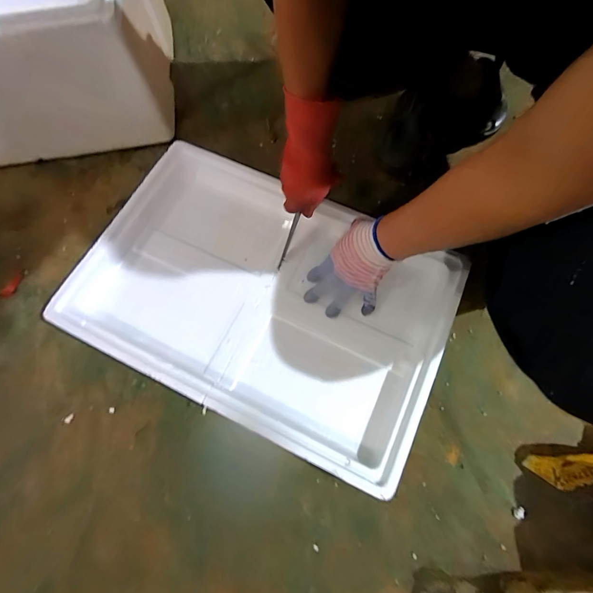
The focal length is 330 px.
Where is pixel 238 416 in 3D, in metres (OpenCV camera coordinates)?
(-0.074, 0.154, 0.438)

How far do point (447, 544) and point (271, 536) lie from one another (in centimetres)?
22.8

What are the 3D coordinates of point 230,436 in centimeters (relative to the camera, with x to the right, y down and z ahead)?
(-9.5, 20.1, 49.1)

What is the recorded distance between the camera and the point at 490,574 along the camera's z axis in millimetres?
423

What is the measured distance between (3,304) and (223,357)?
0.384 meters

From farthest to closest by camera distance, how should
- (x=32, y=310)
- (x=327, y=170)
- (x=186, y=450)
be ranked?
(x=32, y=310) > (x=186, y=450) > (x=327, y=170)

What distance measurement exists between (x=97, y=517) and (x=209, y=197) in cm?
49.5

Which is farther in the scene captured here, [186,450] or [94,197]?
[94,197]

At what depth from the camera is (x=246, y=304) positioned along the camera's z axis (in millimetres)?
526

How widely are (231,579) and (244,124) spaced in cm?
72.7

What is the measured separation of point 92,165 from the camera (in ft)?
2.086

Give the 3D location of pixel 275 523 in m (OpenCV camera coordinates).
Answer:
(-0.027, 0.300, 0.454)

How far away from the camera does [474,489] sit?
457mm

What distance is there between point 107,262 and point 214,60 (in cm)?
51.8

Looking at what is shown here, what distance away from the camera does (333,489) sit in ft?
1.521

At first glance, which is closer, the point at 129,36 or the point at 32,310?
the point at 129,36

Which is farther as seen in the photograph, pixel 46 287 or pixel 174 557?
pixel 46 287

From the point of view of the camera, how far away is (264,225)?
1.868 ft

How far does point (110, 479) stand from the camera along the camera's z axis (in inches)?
18.71

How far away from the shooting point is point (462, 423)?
0.484 metres

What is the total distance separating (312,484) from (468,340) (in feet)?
1.028

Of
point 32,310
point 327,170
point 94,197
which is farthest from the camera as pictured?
point 94,197

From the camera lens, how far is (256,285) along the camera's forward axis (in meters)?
0.536
